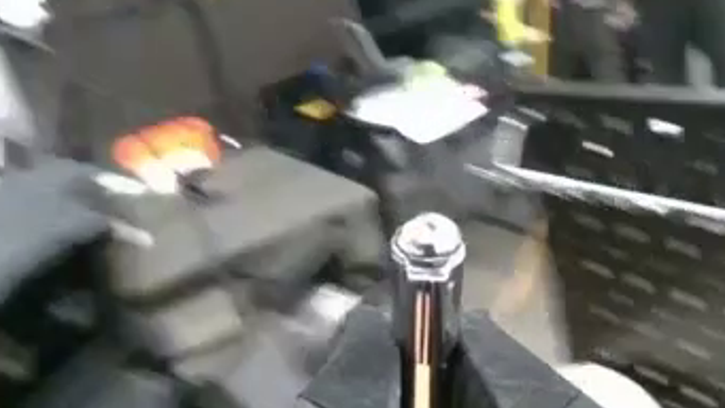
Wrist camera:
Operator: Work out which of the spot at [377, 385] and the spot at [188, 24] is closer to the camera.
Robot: the spot at [377, 385]
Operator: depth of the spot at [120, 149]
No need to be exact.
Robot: 141 cm
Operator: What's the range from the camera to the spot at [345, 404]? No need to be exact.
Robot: 7 cm
